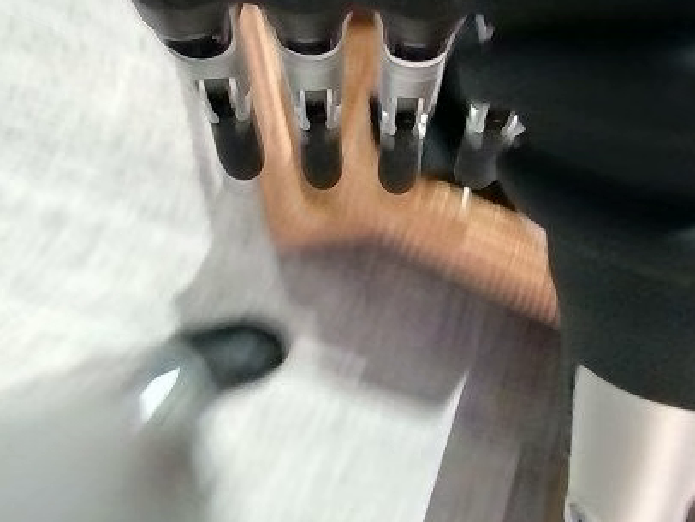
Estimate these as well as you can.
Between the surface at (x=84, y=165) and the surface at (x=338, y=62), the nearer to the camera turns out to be the surface at (x=338, y=62).
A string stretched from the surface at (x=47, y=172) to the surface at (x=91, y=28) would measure 5.7 in.
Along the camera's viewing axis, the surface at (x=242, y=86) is 5.5 in out.
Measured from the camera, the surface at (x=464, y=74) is 2.8 in away.
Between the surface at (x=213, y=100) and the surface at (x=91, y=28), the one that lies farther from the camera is the surface at (x=91, y=28).
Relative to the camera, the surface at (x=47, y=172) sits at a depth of 19.1 in.
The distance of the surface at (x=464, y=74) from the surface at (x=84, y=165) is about 19.6 in.
